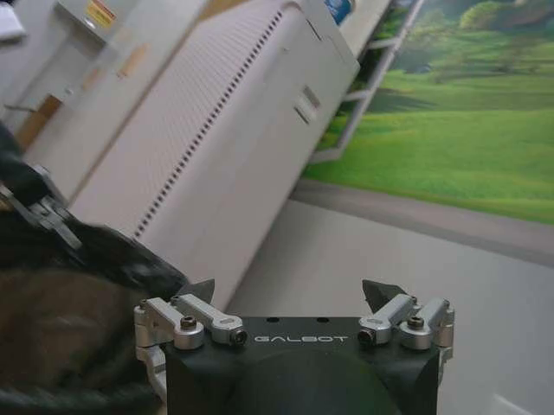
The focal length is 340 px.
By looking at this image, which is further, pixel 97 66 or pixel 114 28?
pixel 114 28

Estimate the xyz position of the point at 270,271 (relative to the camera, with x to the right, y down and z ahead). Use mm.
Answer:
(-7, 188, 1067)

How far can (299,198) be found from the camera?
44.97 inches

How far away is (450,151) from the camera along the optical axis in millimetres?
878

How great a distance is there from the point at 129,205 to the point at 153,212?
0.347 ft

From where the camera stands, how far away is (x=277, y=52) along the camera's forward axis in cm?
76.2

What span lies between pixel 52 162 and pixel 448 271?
1.598 meters

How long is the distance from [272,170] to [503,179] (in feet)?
1.734

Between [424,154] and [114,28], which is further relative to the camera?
[114,28]

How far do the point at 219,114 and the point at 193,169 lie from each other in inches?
5.24

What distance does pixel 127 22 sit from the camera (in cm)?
222.0

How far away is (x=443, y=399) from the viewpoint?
0.577m

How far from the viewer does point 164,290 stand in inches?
13.81

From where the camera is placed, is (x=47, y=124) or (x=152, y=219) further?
(x=47, y=124)

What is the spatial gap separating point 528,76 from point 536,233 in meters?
0.435

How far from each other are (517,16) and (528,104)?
33.7 cm

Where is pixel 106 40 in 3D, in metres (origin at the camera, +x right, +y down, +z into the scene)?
(-1.367, -1.416, 2.767)

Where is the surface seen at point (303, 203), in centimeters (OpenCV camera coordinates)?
(10.1, -2.5, 112.0)

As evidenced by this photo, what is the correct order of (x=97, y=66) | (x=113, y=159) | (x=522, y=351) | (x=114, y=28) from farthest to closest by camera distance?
(x=114, y=28), (x=97, y=66), (x=113, y=159), (x=522, y=351)

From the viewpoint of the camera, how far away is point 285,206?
1.157 meters

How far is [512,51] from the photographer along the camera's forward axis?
0.909 meters

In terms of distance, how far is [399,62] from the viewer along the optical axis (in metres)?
1.166

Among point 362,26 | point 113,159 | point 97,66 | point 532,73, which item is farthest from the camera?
point 97,66
